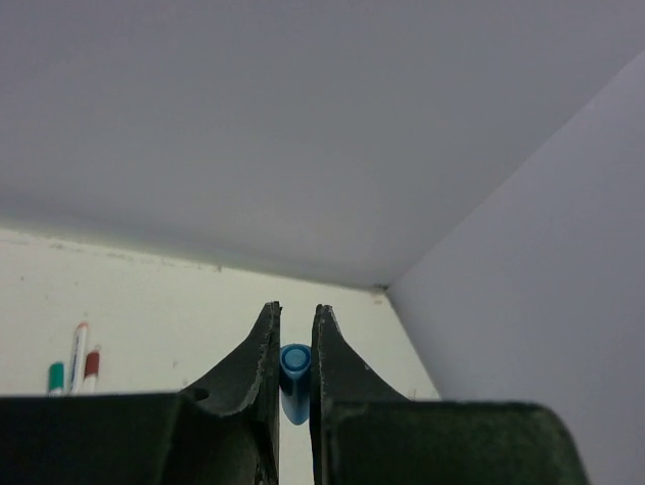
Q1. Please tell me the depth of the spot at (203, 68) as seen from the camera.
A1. 458 mm

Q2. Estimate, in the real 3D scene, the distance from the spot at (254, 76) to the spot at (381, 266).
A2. 564 mm

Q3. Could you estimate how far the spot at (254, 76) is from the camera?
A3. 485 mm

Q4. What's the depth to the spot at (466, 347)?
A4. 840 mm

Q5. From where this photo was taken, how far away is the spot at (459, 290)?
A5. 880 mm

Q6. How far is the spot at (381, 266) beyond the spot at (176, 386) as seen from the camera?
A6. 456 mm

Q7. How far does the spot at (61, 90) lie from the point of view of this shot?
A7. 427 mm

